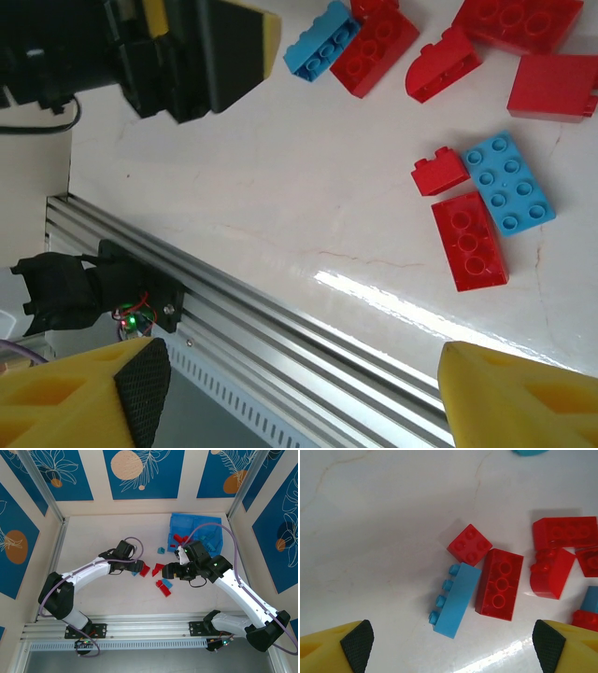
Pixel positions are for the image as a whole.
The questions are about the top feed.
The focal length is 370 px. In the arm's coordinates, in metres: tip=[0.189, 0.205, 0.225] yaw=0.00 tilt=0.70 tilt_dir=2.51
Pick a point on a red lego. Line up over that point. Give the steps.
Red lego: at (469, 241)
Going straight down, the gripper lands at: (460, 256)
Gap right in the image ≈ 0.006 m
Gap up in the image ≈ 0.011 m
Image right, in the arm's axes = (cos(yaw), sin(yaw)) = (cos(0.00), sin(0.00)) = (1.000, 0.000)
Image up, in the arm's axes = (-sin(yaw), cos(yaw)) = (0.000, 1.000)
Move = gap right · image right + gap up · image up = 0.006 · (1.000, 0.000) + 0.011 · (0.000, 1.000) = (0.006, 0.011) m
Goal = tip + move = (0.189, 0.205) + (0.006, 0.011) = (0.195, 0.216) m
Length of the move = √(0.006² + 0.011²) = 0.013 m
Lined up already (within 0.02 m)? 0.013 < 0.02, so yes
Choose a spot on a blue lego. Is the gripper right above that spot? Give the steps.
Blue lego: at (509, 182)
Going straight down, the gripper lands at: (460, 256)
Gap right in the image ≈ 0.028 m
Gap up in the image ≈ 0.050 m
Image right, in the arm's axes = (cos(yaw), sin(yaw)) = (cos(0.00), sin(0.00)) = (1.000, 0.000)
Image up, in the arm's axes = (-sin(yaw), cos(yaw)) = (0.000, 1.000)
Move = gap right · image right + gap up · image up = 0.028 · (1.000, 0.000) + 0.050 · (0.000, 1.000) = (0.028, 0.050) m
Goal = tip + move = (0.189, 0.205) + (0.028, 0.050) = (0.217, 0.255) m
Length of the move = √(0.028² + 0.050²) = 0.057 m
Lined up (within 0.02 m)? 0.057 ≥ 0.02, so no
